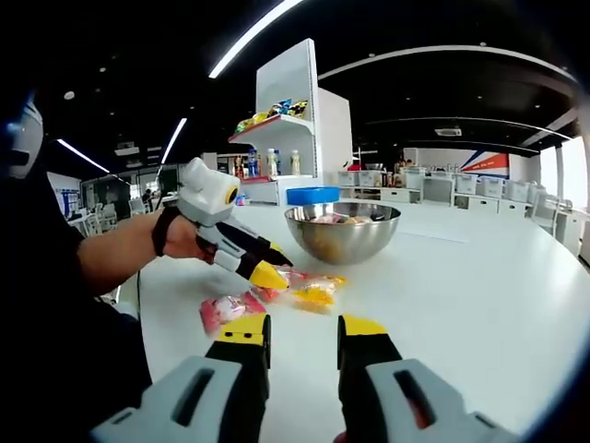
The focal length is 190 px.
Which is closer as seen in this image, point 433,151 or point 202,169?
point 202,169

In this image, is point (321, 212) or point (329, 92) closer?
point (321, 212)

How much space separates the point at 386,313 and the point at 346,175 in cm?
290.1

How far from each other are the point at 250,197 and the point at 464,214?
1259 mm

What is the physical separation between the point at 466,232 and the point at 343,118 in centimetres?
348.6

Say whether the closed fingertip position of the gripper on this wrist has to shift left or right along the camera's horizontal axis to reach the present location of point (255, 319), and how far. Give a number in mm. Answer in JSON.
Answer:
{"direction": "left", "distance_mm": 36}

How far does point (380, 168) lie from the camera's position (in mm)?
2558

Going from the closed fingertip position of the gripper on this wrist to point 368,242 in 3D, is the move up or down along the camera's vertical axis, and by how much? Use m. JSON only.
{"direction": "up", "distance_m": 0.028}

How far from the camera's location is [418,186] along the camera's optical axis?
2.03m

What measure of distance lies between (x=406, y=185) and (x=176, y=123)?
520.0 centimetres

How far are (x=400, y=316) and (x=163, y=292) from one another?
0.34 m

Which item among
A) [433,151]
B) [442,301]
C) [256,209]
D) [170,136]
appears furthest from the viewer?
[433,151]

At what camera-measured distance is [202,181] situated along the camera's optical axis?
214 millimetres

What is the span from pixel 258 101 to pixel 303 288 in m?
1.86

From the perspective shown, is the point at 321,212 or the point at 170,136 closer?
the point at 321,212

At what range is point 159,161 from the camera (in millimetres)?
5368

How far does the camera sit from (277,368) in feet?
0.43

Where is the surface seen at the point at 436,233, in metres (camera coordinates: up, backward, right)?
(-0.030, -0.453, 0.372)

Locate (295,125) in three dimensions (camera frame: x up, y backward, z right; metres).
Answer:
(0.620, -1.146, -0.052)

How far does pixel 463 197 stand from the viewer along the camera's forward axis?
5.529 feet

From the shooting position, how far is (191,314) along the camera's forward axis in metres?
0.20

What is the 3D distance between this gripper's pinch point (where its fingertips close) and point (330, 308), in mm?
101

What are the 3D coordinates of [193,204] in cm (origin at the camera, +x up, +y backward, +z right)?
(2.2, -21.6, -13.8)

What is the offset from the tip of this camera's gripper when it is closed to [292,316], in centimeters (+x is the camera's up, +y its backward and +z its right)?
(-5.2, -7.6, -2.4)

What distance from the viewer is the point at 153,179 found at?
208.56 inches

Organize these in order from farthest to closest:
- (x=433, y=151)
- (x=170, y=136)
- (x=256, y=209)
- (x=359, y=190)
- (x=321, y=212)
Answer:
(x=433, y=151) → (x=170, y=136) → (x=359, y=190) → (x=256, y=209) → (x=321, y=212)

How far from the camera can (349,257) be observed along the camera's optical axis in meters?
0.27
